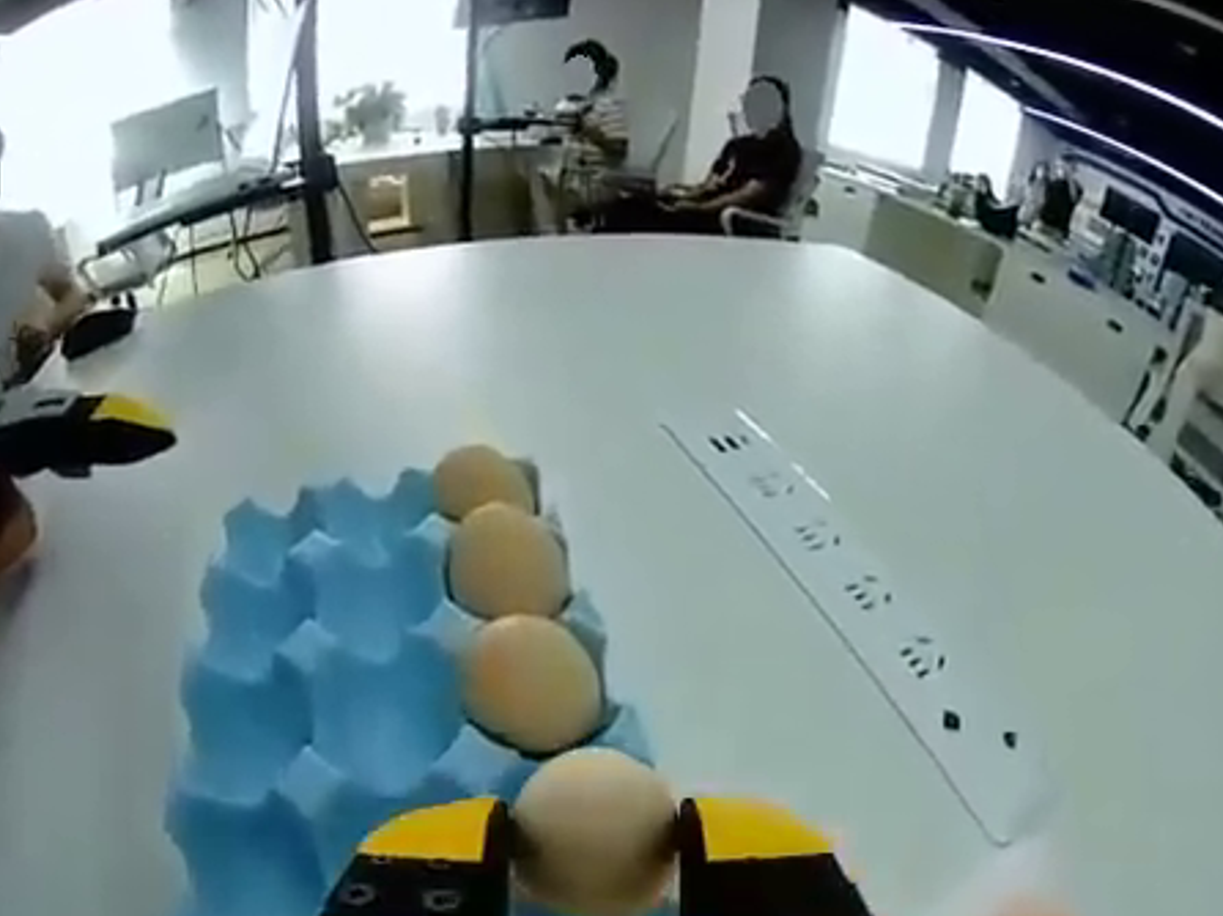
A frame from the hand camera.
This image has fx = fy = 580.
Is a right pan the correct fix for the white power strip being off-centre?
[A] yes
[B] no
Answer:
[A]
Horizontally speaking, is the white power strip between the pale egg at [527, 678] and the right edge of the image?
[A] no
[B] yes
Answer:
[B]
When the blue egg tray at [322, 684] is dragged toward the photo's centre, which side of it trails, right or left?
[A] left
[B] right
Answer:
[A]
